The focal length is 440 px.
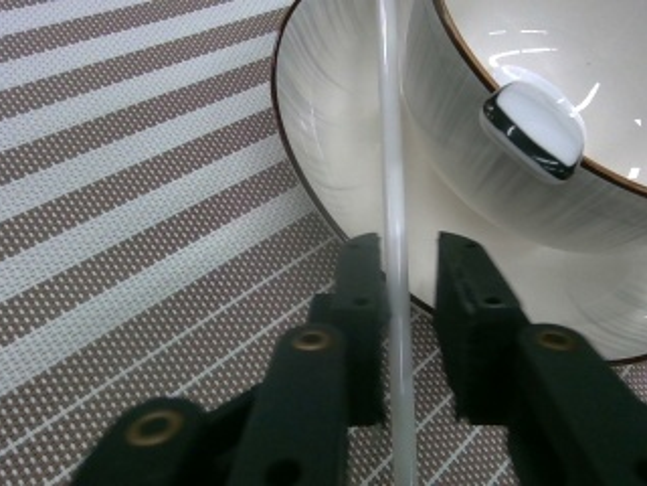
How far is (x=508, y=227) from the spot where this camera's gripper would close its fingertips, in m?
0.03

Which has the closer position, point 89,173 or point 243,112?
point 89,173

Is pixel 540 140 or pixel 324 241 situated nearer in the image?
pixel 540 140

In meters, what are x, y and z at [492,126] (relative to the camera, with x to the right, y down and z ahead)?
(0.025, -0.017, 0.063)

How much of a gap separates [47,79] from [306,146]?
0.313 ft

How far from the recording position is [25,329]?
12.3 centimetres

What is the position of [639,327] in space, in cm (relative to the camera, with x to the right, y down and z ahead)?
(10.1, 2.7, 13.0)

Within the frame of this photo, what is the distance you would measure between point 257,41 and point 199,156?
0.06 meters

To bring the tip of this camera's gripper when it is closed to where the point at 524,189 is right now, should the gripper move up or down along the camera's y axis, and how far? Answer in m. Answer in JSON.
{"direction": "up", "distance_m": 0.019}

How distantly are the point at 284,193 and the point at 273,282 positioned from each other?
33mm

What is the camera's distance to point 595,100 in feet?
0.49

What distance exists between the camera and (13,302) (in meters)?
0.12

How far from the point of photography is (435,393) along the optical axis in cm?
13.4

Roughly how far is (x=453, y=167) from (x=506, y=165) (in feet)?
0.06

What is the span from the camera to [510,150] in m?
0.06

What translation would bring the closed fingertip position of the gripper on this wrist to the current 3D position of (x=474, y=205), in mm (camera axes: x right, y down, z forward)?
(22, -17, 12)

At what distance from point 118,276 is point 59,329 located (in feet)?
0.06

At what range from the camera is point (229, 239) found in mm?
144

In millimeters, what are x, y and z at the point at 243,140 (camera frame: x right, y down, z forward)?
(-29, -37, 162)

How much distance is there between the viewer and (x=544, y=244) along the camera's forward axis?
0.12 meters

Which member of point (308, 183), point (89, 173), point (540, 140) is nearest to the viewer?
point (540, 140)

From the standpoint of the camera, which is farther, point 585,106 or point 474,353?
point 585,106

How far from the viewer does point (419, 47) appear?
0.362 ft

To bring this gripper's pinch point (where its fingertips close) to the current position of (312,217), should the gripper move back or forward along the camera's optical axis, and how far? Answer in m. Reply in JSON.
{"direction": "forward", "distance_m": 0.042}

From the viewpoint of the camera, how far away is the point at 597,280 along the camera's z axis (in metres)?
0.15

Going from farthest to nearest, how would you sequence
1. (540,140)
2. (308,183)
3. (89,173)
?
1. (89,173)
2. (308,183)
3. (540,140)

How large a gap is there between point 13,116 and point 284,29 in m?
0.09
